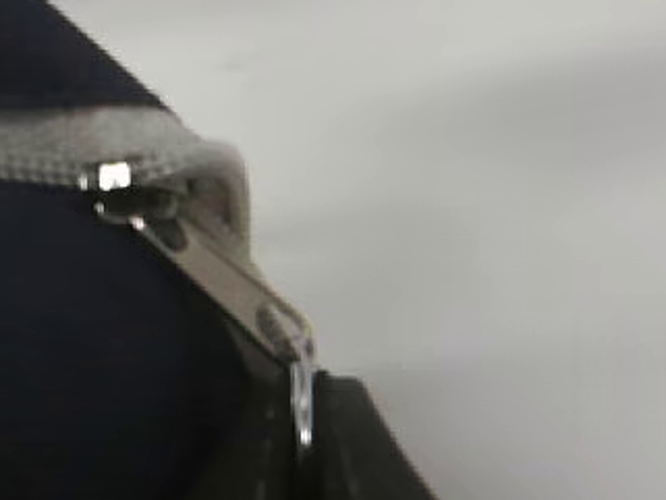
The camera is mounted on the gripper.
[INFO] nearest to cam (point (627, 59)|point (337, 254)): Point (337, 254).
[INFO] depth of point (538, 364): 294mm.
[INFO] closest between point (648, 407) and point (351, 67): Point (648, 407).
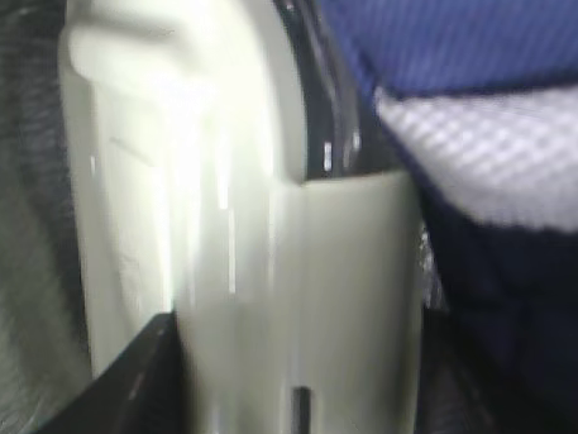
[INFO] depth of the lunch box at (238, 248): 89mm.
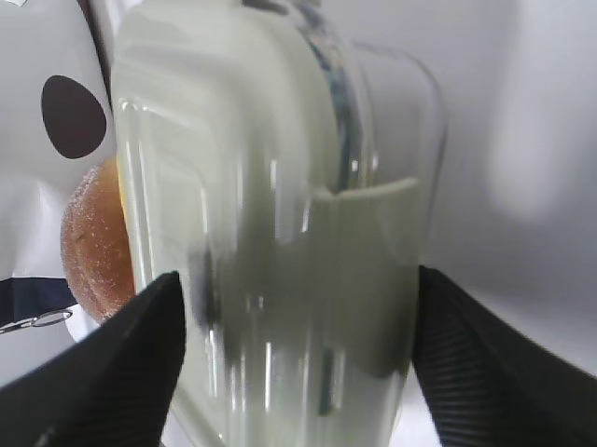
[INFO] depth of the box at (280, 234): 93mm.
